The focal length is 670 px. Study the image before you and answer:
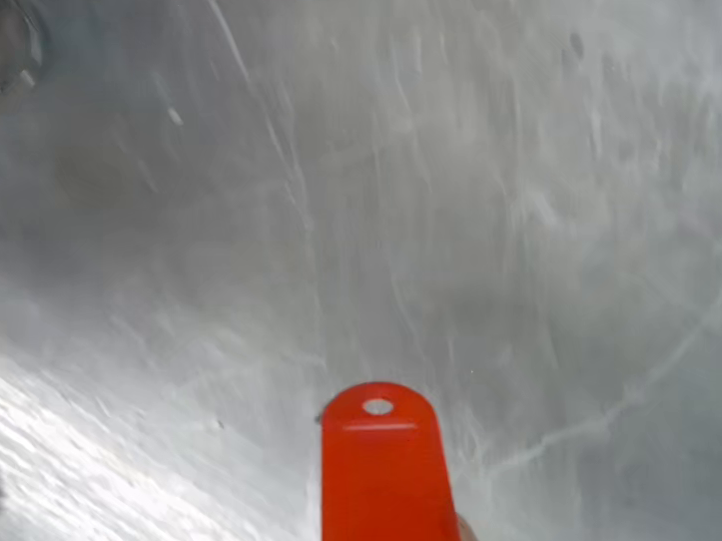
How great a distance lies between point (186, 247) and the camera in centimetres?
18.7

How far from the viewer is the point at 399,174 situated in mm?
188

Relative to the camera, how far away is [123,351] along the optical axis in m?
0.186

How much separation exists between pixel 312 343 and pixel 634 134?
0.107 metres

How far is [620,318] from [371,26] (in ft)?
0.341

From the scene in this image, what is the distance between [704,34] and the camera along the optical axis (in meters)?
0.191

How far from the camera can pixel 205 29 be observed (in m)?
0.187

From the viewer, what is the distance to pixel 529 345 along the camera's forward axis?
189 millimetres

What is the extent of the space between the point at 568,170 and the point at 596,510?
92 millimetres

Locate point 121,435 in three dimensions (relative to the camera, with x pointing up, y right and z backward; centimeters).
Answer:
(-4.3, -6.5, -18.6)

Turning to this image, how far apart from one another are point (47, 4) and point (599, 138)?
15.3 centimetres

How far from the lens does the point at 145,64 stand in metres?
0.187

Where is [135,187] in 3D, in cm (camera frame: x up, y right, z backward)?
(2.0, -6.0, -18.6)

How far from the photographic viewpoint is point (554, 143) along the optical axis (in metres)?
0.189

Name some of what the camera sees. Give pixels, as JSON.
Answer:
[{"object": "red-tagged key", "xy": [380, 496]}]
